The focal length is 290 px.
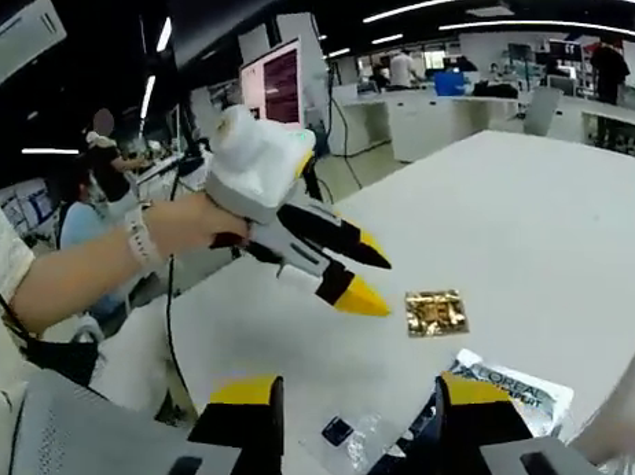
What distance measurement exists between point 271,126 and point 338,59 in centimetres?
569.4

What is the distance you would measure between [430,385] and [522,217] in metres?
0.333

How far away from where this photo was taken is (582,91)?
2.306m

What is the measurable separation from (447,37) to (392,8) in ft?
3.769

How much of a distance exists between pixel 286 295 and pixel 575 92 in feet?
13.481

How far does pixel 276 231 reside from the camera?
0.226 m

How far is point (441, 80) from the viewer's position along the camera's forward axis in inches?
86.33

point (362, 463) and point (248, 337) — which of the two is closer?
point (362, 463)

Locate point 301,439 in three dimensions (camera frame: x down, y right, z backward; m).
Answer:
(0.170, -0.020, -0.204)

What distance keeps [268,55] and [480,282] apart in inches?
26.42

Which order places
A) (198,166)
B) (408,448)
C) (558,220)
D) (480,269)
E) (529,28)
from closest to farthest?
1. (408,448)
2. (480,269)
3. (558,220)
4. (198,166)
5. (529,28)

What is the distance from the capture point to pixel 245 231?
0.766 feet

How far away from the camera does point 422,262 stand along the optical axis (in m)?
0.366

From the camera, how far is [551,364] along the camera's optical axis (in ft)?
0.588

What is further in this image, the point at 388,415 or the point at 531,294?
the point at 531,294

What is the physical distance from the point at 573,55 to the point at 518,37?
44.47 inches

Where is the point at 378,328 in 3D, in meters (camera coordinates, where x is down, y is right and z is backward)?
(0.096, 0.063, -0.291)

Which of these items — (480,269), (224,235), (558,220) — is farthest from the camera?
(558,220)

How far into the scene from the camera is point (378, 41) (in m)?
4.537

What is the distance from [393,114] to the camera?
267.8cm

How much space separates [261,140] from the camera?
192 millimetres

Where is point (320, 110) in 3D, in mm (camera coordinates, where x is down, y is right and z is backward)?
(-1732, 4, -3715)
